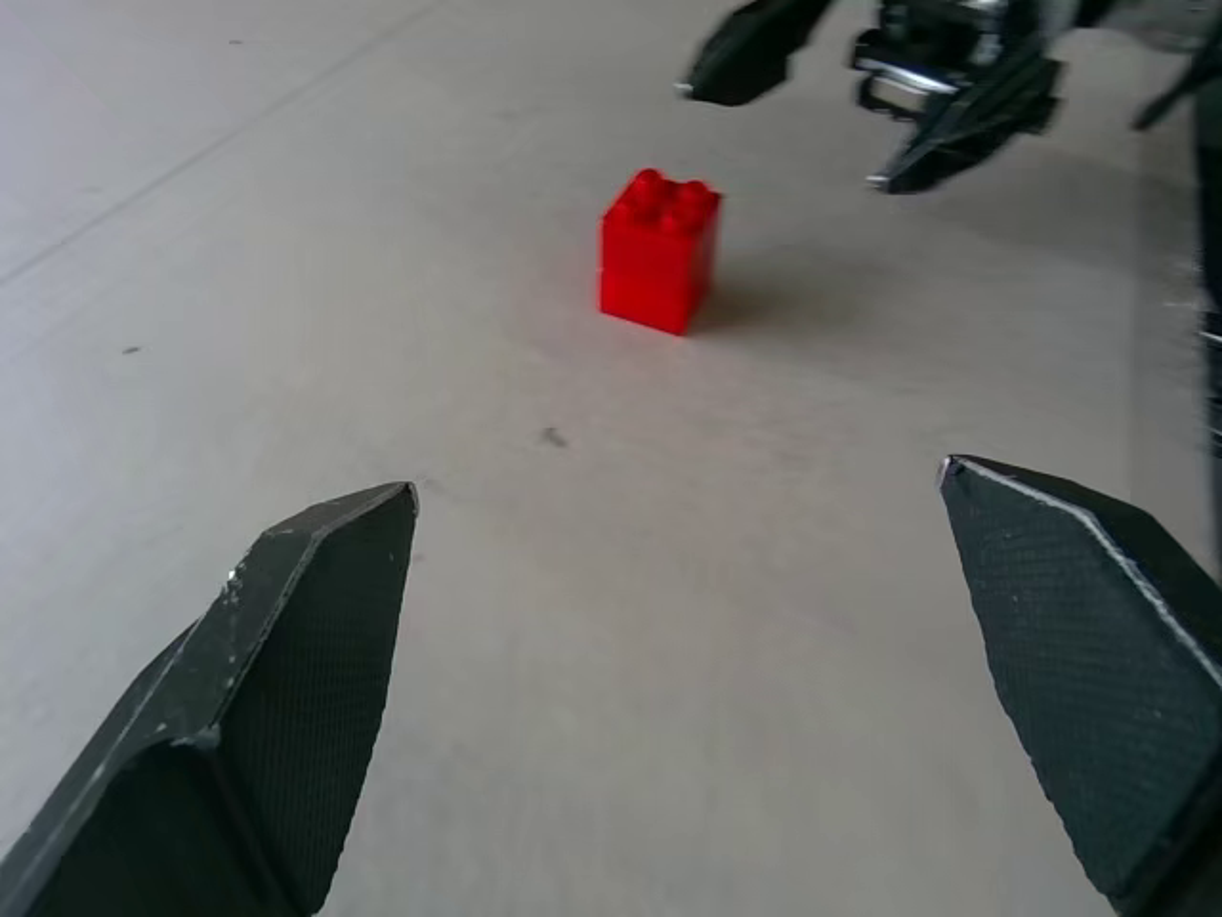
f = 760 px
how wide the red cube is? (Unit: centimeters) Approx. 4 cm.
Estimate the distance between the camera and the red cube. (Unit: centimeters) Approx. 23 cm.
